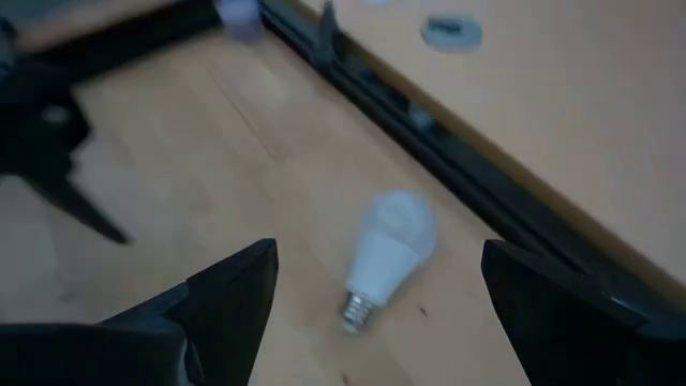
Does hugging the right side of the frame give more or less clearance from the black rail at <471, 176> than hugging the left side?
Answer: less
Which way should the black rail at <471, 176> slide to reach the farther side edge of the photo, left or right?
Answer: left
